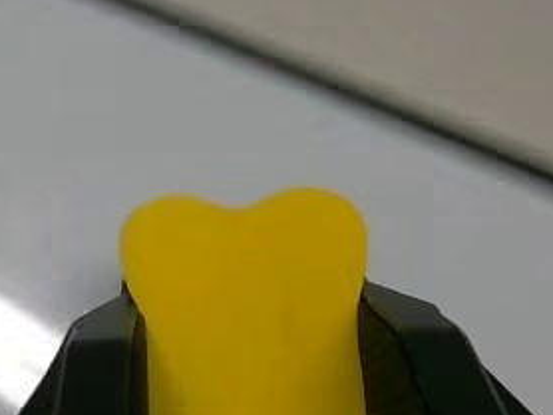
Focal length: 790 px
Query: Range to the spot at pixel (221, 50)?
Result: About 14 cm
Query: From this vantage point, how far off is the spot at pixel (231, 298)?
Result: About 10 cm
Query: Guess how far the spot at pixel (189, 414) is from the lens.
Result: About 9 cm
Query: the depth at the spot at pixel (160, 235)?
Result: About 10 cm
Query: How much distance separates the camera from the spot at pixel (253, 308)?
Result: About 10 cm
